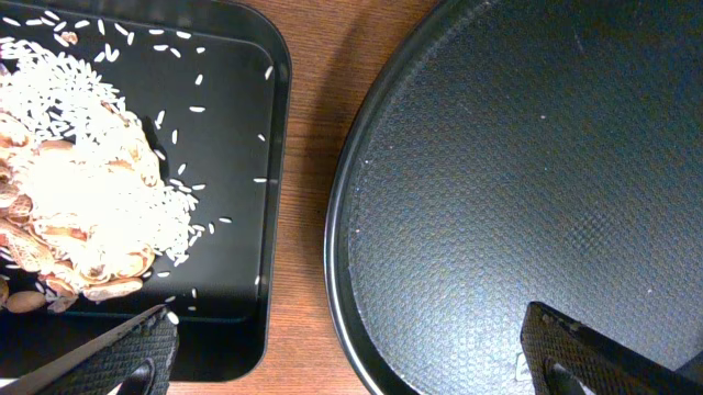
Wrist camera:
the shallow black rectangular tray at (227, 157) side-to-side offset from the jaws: 6.8 cm to the left.
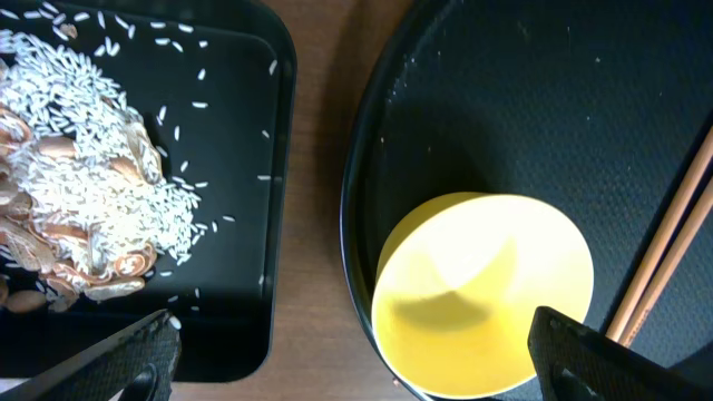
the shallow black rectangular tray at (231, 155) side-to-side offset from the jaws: 6.7 cm to the left.
